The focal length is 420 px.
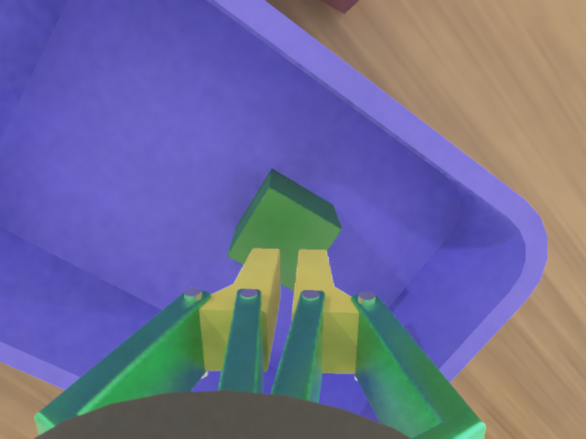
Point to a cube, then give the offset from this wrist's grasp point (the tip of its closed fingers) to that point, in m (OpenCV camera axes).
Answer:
(285,224), offset (-0.002, -0.018, 0.015)

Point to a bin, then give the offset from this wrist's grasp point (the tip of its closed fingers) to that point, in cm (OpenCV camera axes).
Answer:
[160, 171], offset (-5.8, -4.1, 4.1)

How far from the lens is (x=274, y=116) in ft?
0.608

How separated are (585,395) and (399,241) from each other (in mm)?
161

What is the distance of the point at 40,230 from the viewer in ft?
0.660

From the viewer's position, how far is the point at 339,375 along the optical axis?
0.225m

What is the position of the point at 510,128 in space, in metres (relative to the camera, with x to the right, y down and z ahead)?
(0.101, -0.042, 0.191)

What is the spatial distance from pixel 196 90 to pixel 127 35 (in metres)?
0.033

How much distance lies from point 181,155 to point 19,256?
8.3 cm

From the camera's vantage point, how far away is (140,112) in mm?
184

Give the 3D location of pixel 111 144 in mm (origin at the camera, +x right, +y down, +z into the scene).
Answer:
(-78, -32, 188)

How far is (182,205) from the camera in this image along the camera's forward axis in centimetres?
19.8

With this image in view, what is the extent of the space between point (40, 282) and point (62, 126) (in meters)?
0.067

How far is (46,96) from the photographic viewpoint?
18.1 centimetres

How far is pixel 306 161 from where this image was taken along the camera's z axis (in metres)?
0.192

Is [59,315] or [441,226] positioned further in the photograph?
[441,226]

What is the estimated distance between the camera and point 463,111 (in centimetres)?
18.8
